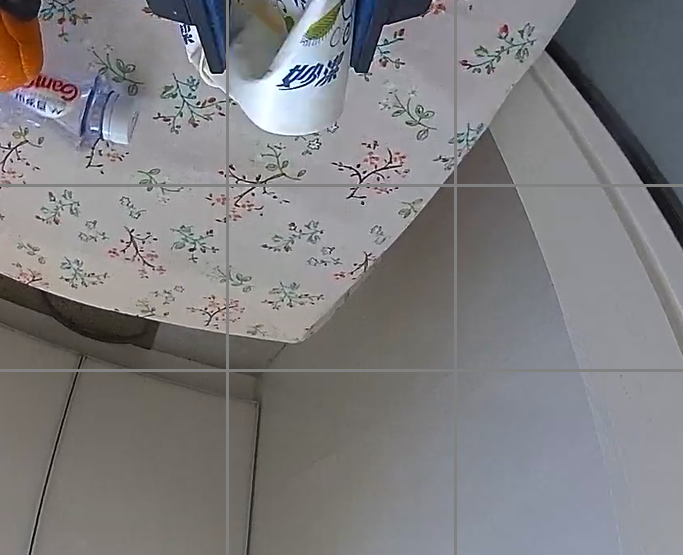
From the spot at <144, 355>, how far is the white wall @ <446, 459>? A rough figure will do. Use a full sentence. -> Taking depth into account, the spot at <144, 355> and the white wall @ <446, 459> are 76 cm apart.
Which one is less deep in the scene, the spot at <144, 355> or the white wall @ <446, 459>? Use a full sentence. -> Between the spot at <144, 355> and the white wall @ <446, 459>, the one closer to the camera is the white wall @ <446, 459>.
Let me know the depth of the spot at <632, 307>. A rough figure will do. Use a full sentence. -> The spot at <632, 307> is at a depth of 21 cm.
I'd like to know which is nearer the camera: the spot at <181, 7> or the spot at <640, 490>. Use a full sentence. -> Comparing the spot at <181, 7> and the spot at <640, 490>, the smaller distance from the camera belongs to the spot at <181, 7>.
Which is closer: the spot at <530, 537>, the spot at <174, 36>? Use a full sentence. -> Between the spot at <174, 36> and the spot at <530, 537>, the nearer to the camera turns out to be the spot at <174, 36>.
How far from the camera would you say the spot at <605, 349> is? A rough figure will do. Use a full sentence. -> The image puts the spot at <605, 349> at a depth of 22 cm.
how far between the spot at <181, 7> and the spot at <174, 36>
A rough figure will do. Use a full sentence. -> The actual distance between the spot at <181, 7> and the spot at <174, 36> is close to 22 cm.
